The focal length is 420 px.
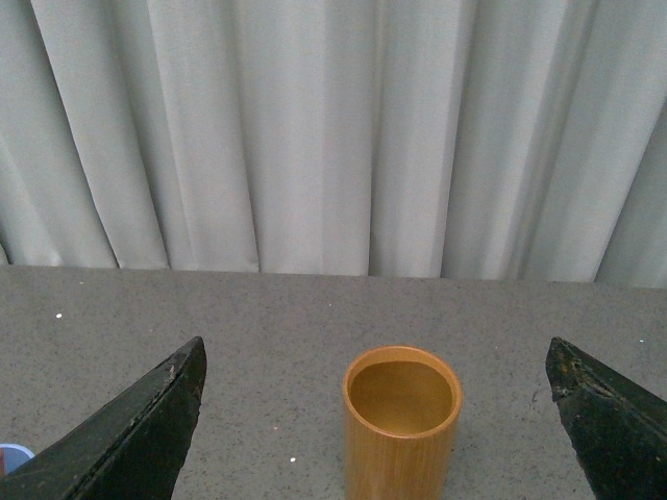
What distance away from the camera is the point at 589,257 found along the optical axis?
2.019ft

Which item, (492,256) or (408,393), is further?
(492,256)

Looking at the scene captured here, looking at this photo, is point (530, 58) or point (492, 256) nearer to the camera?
point (530, 58)

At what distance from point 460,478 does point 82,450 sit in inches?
14.60

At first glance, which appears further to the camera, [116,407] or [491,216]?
[491,216]

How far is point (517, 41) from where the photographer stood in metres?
0.494

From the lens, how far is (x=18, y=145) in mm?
548

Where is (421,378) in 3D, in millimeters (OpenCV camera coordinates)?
(69, 96, 323)

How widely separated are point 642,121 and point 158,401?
0.627m

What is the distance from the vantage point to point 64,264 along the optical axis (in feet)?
2.157

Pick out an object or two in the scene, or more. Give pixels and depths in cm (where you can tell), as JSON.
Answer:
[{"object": "blue cup", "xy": [10, 457]}, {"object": "holder", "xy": [401, 421], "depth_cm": 35.1}]

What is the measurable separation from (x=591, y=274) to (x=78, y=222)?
77.6 centimetres

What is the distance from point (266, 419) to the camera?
413 millimetres

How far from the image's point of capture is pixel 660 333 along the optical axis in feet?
1.711

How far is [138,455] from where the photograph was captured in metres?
0.072

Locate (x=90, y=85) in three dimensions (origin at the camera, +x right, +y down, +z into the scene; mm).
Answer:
(-292, -203, 492)

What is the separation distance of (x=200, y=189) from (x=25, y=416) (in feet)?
1.053

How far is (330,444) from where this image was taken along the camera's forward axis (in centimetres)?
38.9
